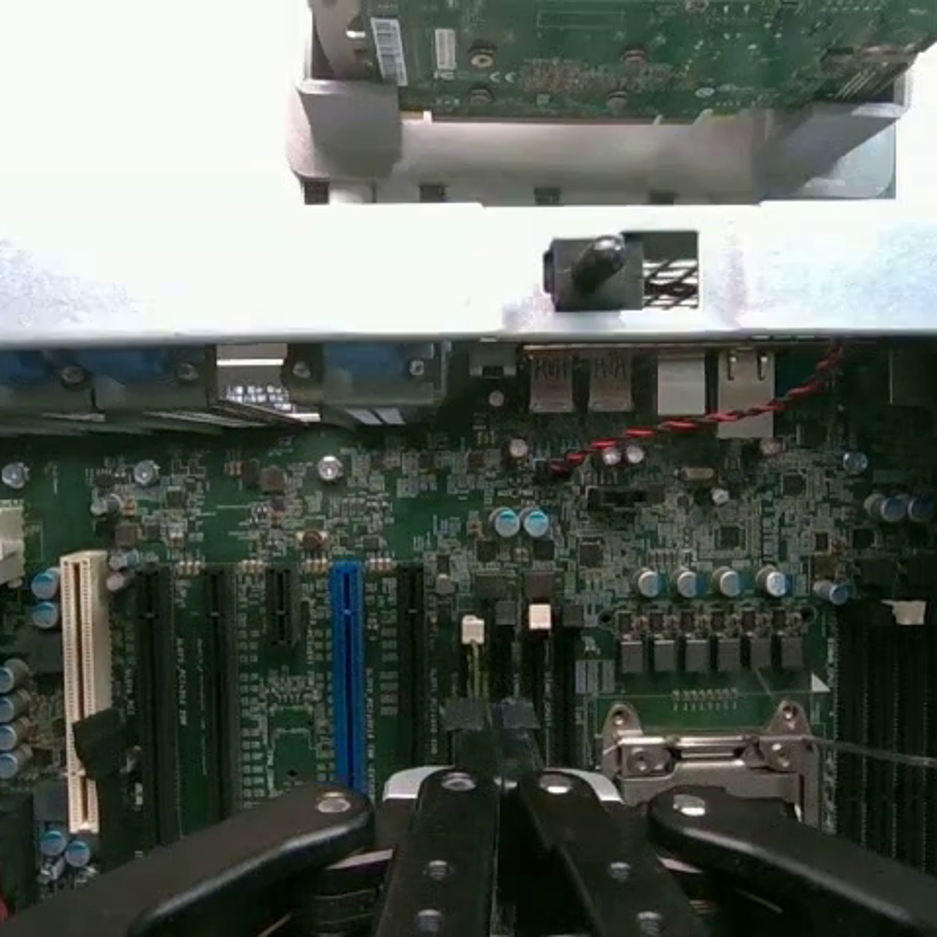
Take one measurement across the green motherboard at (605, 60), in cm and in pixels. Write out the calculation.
Actual span ≈ 14.4 cm
Endpoints: (377, 60), (912, 60)
Apparent span = 912 − 377 = 535 px
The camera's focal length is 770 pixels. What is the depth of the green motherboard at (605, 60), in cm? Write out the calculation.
Depth = focal length × actual span ÷ apparent span = 770 × 14.4 ÷ 535 = 20.7 cm
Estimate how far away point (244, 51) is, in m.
0.254
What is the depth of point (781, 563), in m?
0.253
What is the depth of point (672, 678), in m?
0.253
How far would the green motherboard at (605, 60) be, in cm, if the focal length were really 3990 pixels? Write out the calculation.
Depth = focal length × actual span ÷ apparent span = 3990 × 14.4 ÷ 535 = 107.4 cm
